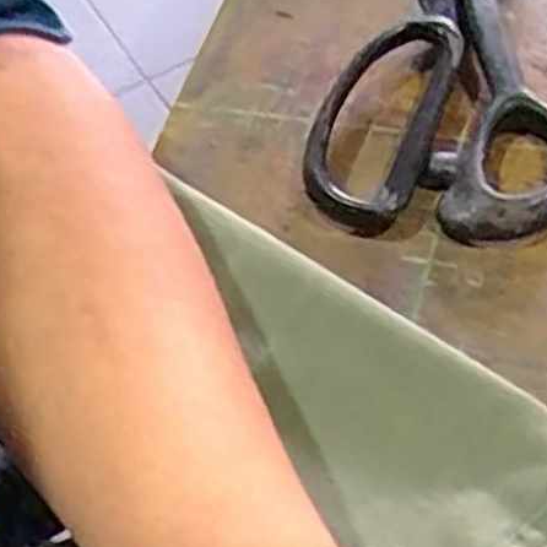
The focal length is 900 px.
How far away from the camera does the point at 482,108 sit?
31.3cm

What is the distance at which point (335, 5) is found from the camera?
0.35 m

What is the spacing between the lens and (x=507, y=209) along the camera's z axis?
26.6 cm

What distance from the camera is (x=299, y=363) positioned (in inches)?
10.03

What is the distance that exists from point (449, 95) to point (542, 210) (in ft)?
0.21

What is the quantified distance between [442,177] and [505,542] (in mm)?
121

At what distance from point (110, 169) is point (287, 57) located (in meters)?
0.12

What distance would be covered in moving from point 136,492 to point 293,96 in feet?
0.59

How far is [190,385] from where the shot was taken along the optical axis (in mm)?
200

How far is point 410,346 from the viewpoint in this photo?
0.24 meters

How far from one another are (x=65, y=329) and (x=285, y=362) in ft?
0.22

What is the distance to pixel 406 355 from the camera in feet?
0.80

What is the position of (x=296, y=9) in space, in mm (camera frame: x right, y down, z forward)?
(10, -94, 351)

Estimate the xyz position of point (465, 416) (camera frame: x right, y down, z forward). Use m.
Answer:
(0.051, 0.037, 0.233)

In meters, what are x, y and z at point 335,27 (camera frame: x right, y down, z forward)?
(0.023, -0.085, 0.337)

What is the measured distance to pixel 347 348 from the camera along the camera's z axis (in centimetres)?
25.1

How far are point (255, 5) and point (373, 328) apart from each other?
15.6 cm

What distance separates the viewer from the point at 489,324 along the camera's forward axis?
0.826 feet
